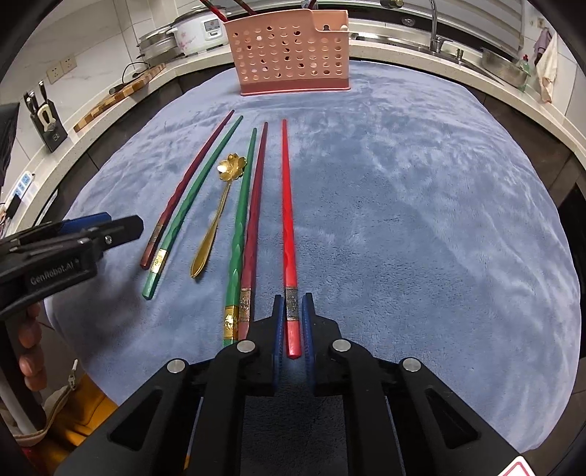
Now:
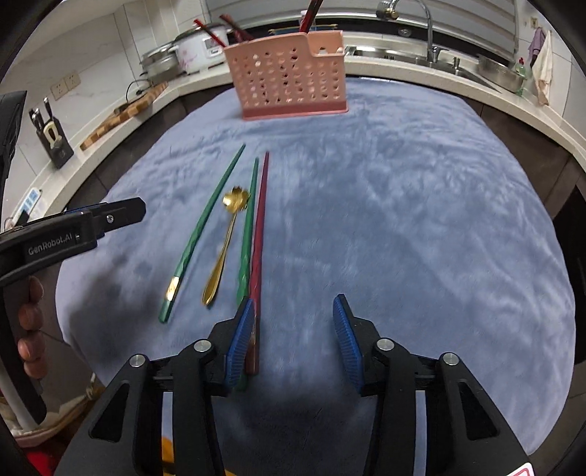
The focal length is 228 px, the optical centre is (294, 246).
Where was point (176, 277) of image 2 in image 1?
[163, 250]
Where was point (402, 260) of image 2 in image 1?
[413, 232]
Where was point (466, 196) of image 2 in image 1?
[474, 174]
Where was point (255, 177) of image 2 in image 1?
[252, 145]
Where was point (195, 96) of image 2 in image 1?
[192, 76]
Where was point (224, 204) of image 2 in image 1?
[219, 172]
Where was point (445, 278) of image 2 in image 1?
[458, 254]
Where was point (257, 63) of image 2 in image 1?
[258, 37]
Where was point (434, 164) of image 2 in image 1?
[440, 142]
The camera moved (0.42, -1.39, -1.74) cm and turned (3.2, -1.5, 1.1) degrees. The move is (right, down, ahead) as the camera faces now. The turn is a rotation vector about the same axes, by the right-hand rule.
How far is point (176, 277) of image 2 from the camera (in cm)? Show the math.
In image 1: (163, 250)
Lens distortion: too large to triangulate
Depth by eye ≈ 17.6 cm
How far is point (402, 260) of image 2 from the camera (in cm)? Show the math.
In image 1: (413, 232)
Lens distortion: too large to triangulate
Depth by eye ≈ 15.6 cm
